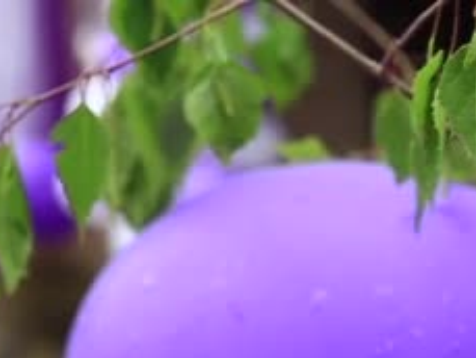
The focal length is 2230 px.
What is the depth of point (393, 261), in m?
0.94
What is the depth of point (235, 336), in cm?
92.7
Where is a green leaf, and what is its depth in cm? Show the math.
Location: (427, 134)
Edges: (418, 227), (435, 53)
Apparent size = √((435 − 418)² + (227 − 53)²) = 175 px
Actual size ≈ 6.0 cm
Depth = focal length × actual size ÷ apparent size = 2230 × 6.0 ÷ 175 = 76.5 cm
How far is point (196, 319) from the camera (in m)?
0.94
